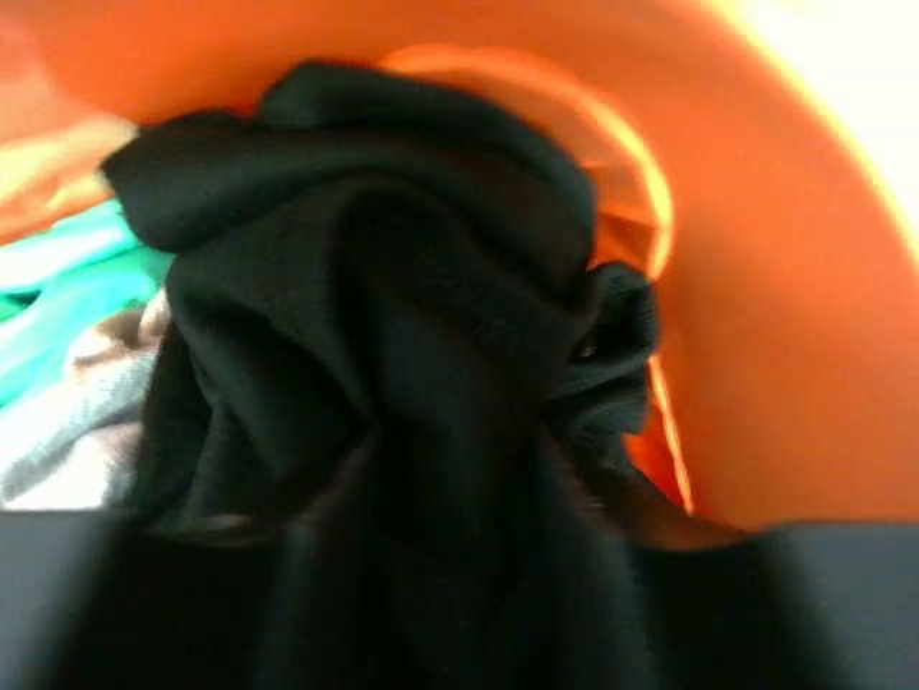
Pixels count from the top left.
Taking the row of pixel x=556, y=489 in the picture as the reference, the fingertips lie above it.
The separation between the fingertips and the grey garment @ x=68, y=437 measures 9.2 centimetres.
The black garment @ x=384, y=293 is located 4.9 centimetres from the end effector's fingertips.
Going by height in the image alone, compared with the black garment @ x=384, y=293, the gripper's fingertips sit lower.
